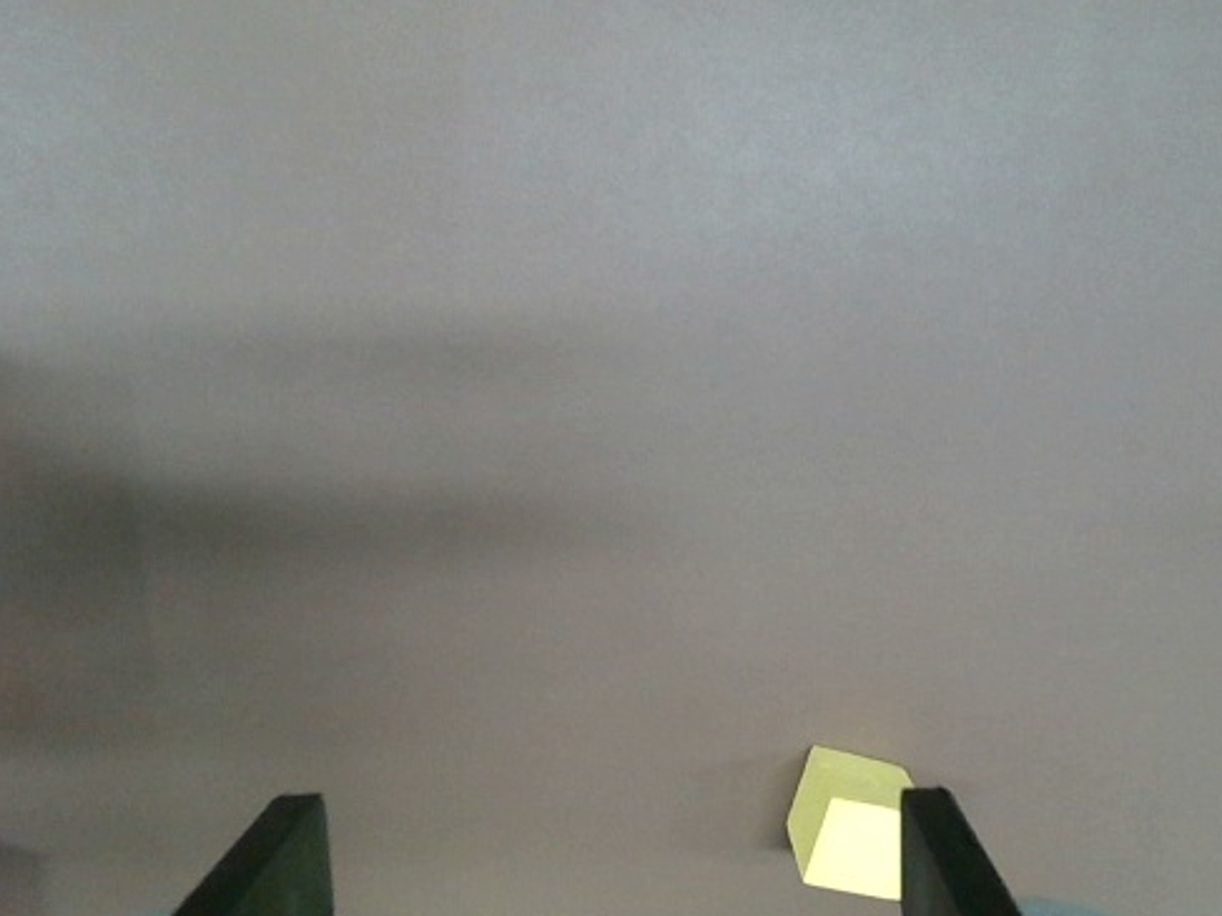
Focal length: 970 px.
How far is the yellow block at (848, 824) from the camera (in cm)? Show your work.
Actual size ≈ 8.0 cm
Endpoints: (837, 889), (861, 756)
Apparent size = √((861 - 837)² + (889 - 756)²) = 135 px
Depth = focal length · actual size / apparent size = 970 · 8.0 / 135 = 57.5 cm
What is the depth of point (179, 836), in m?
0.603
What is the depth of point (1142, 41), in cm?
52.5
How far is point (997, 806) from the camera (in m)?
0.633
